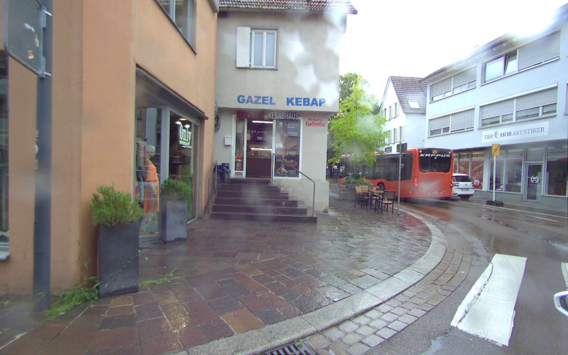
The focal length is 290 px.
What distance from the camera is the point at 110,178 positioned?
12.7 feet

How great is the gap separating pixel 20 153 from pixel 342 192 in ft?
46.9

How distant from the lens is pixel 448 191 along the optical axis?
635 inches

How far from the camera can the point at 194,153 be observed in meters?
8.06

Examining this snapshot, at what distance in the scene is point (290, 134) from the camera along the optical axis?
10.4m

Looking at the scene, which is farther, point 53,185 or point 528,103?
point 528,103

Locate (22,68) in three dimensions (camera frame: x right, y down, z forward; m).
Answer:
(-2.68, -1.09, 2.96)

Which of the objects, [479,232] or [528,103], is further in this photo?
[528,103]

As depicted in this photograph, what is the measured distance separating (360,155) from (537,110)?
9743 mm

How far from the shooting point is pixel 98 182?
3654 millimetres

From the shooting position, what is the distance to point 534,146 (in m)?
17.5

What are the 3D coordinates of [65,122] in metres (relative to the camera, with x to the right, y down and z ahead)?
(-2.45, -0.60, 3.23)

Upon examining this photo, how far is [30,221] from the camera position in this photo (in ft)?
10.3

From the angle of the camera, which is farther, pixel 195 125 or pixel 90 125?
pixel 195 125

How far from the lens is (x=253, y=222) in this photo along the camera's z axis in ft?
26.9

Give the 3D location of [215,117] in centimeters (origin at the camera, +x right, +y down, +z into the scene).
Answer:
(-251, -215, 1039)

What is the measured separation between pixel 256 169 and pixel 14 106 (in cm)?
1108

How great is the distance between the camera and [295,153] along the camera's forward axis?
10437 mm

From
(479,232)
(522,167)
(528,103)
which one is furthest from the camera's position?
(522,167)

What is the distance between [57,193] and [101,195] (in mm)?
451

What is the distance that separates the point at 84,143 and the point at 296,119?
7.68 meters

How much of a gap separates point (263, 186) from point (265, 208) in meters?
0.99

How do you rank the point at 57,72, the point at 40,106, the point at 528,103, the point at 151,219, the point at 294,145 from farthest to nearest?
the point at 528,103, the point at 294,145, the point at 151,219, the point at 57,72, the point at 40,106
